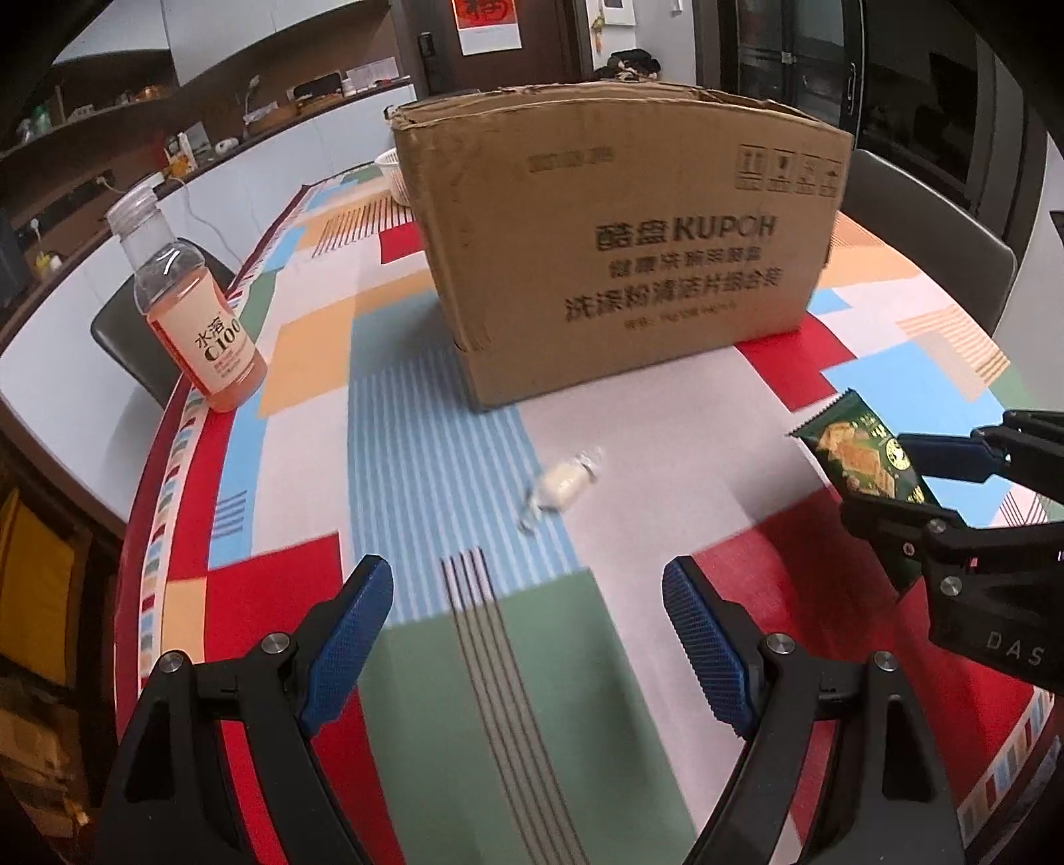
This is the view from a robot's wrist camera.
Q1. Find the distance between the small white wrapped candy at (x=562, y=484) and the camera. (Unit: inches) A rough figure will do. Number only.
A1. 7

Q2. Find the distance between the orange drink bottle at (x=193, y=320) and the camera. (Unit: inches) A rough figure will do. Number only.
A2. 8

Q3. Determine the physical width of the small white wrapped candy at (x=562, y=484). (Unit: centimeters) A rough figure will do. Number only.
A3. 2

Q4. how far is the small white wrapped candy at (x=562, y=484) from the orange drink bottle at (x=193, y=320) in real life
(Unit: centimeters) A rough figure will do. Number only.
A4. 28

